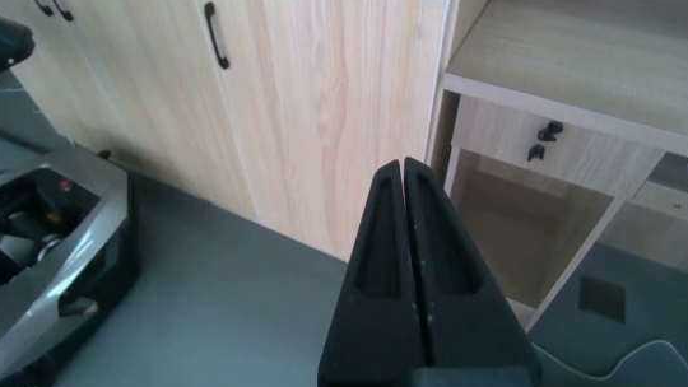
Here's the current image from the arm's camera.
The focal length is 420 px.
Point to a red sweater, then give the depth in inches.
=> I can't find the red sweater in this picture.
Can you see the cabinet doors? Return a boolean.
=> true
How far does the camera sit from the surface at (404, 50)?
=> From the viewpoint of this photo, the surface at (404, 50) is 22.3 in away.
